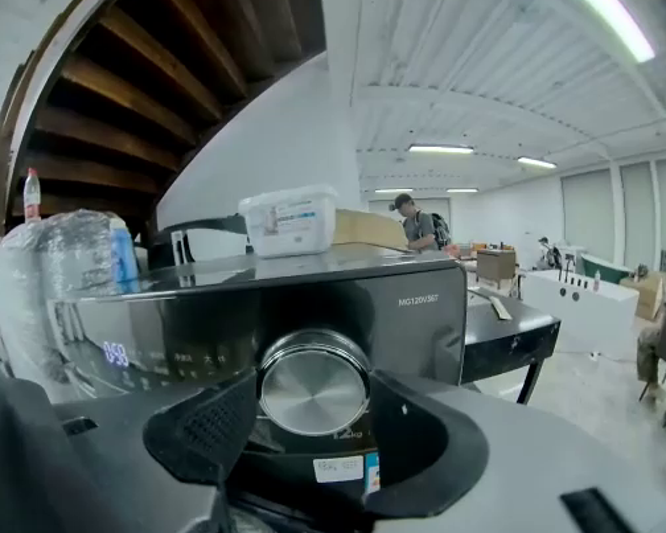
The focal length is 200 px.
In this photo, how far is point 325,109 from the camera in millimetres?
1423

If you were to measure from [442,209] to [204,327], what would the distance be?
615.1cm

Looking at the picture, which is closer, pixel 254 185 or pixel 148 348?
pixel 148 348

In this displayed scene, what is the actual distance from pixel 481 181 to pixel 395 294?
245.36 inches

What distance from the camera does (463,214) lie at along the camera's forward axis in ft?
16.166

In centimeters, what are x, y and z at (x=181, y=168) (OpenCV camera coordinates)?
(-125.7, -85.5, 131.8)

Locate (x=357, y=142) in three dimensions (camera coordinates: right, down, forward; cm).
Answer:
(50.0, -233.8, 345.6)

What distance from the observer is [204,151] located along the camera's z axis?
1.336m

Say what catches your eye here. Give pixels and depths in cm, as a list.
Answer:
- glossy control panel (407, 315): 11.1 cm
- dial (315, 381): 9.1 cm

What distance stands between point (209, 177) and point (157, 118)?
61.7 centimetres

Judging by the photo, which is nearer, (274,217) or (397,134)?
(274,217)

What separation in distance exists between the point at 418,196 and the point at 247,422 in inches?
230.34

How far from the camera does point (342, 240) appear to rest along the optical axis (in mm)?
900

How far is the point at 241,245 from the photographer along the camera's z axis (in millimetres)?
1155

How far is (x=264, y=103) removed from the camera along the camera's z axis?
131.1 centimetres

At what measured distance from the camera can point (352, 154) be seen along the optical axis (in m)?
1.999

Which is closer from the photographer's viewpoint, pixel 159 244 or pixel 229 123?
pixel 159 244

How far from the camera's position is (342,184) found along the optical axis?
165.6 cm
